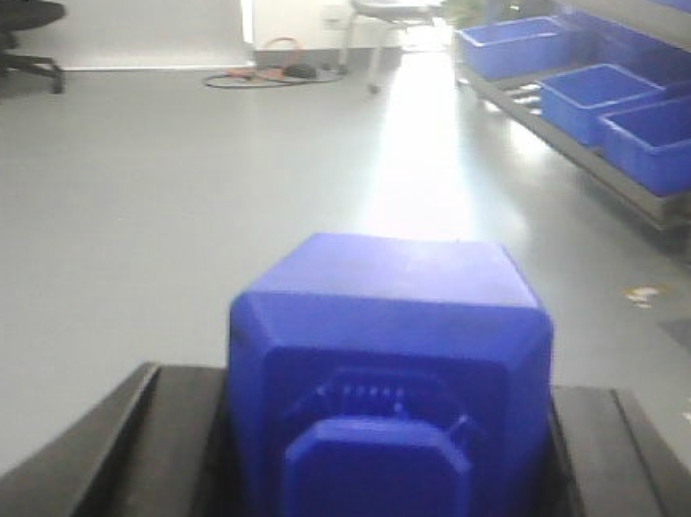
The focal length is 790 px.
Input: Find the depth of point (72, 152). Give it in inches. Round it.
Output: It's about 126 inches away.
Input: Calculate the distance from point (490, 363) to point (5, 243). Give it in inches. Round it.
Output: Straight line: 103 inches.
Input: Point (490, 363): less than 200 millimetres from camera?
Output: Yes
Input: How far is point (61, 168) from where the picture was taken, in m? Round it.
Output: Around 3.04 metres.
